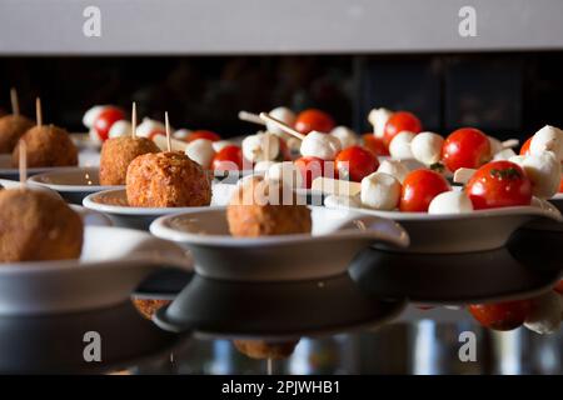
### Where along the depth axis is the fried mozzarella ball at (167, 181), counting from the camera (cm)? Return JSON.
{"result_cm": 73.2}

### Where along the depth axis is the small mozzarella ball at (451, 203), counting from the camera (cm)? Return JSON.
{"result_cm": 70.3}

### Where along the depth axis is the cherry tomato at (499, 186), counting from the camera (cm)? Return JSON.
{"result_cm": 71.7}

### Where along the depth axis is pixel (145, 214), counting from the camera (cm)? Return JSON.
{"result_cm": 72.1}

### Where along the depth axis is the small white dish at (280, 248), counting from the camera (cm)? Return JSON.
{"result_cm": 63.6}

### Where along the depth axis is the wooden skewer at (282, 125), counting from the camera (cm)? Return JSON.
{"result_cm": 83.0}

